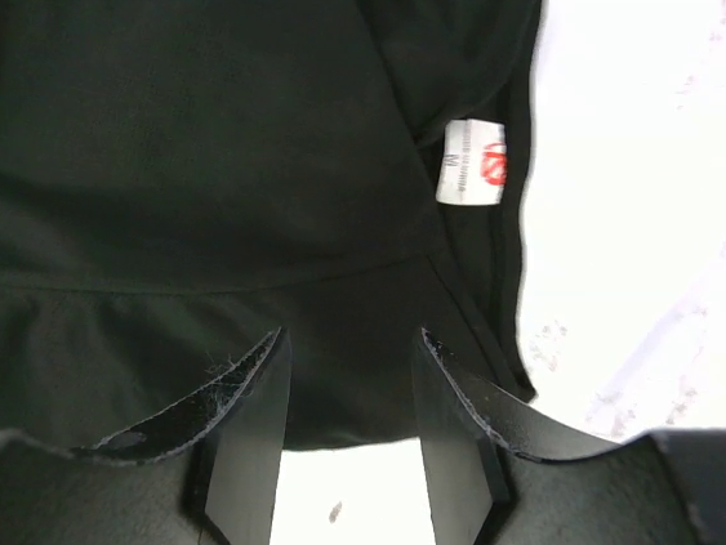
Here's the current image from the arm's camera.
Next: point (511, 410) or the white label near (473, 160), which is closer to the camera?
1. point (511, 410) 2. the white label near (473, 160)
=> 1.
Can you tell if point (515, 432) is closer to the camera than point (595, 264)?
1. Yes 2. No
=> 1.
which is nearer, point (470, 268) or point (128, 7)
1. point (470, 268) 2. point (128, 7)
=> 2.
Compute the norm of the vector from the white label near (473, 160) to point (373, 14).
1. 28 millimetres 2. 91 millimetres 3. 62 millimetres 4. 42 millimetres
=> 3.
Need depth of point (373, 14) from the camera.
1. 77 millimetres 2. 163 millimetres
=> 2.
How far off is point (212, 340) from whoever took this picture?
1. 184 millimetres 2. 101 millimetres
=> 1.
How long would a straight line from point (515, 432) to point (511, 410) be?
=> 11 millimetres
